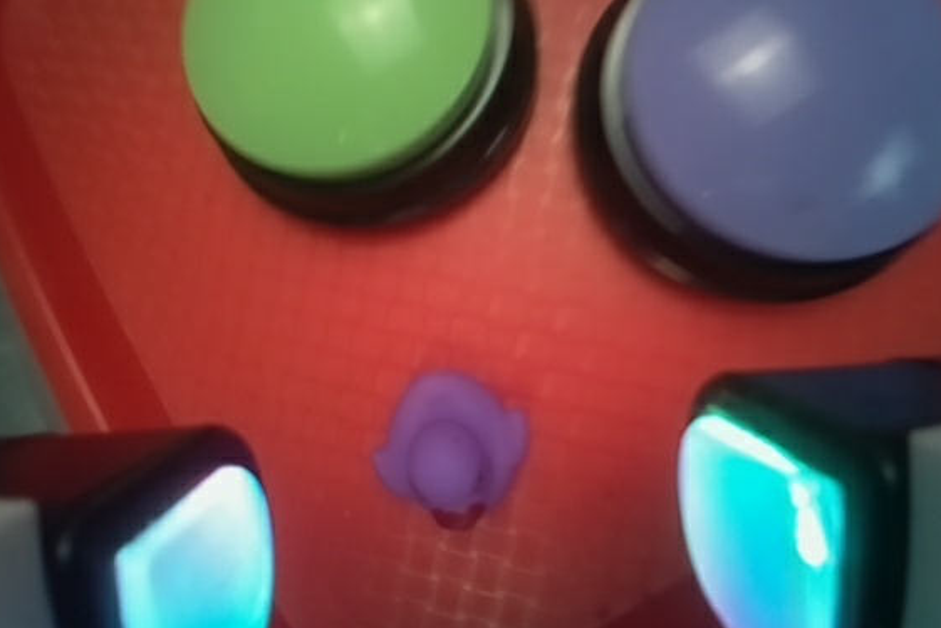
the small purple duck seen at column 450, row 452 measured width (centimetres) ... 3.2
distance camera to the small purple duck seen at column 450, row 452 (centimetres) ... 11.7
